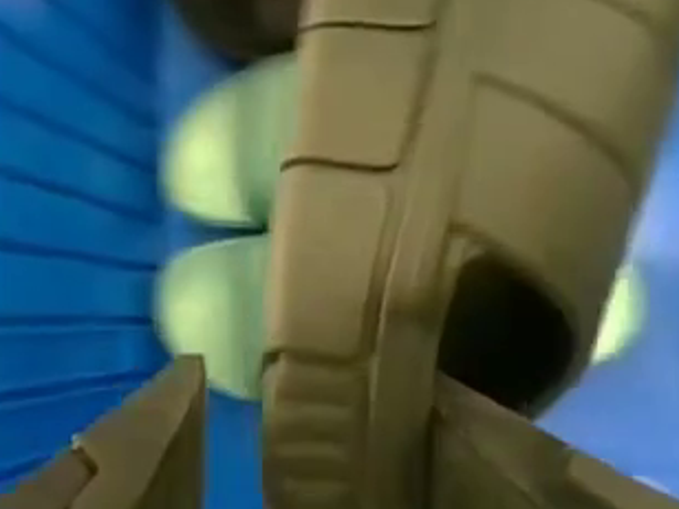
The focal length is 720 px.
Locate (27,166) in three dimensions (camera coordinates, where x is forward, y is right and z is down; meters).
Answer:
(0.306, -0.141, -0.040)

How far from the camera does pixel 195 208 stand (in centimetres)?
41.9

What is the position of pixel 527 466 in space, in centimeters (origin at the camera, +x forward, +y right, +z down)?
(7.4, 1.8, 2.1)

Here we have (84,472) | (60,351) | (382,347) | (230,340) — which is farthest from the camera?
(230,340)

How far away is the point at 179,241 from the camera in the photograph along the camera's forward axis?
0.444m

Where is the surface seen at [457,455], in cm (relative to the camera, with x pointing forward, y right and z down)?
(8.3, 1.3, 2.3)

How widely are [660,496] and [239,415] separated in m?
0.380

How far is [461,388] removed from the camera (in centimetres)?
9.5

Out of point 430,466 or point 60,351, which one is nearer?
point 430,466

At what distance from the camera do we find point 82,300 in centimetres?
34.5

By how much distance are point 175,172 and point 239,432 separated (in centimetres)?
16.3

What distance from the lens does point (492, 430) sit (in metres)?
0.082

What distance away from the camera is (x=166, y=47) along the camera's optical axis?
1.519 ft

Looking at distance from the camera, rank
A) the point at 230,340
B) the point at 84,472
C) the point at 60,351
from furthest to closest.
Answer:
the point at 230,340
the point at 60,351
the point at 84,472

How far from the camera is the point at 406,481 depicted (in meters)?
0.091

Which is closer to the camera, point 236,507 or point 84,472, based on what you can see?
point 84,472

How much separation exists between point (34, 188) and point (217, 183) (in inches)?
4.75

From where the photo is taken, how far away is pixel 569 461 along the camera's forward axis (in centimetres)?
7.5

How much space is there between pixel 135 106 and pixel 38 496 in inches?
15.43

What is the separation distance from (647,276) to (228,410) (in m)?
0.248

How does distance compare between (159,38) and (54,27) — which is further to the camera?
(159,38)

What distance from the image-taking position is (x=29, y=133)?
310 millimetres

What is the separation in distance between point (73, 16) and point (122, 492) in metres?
0.349
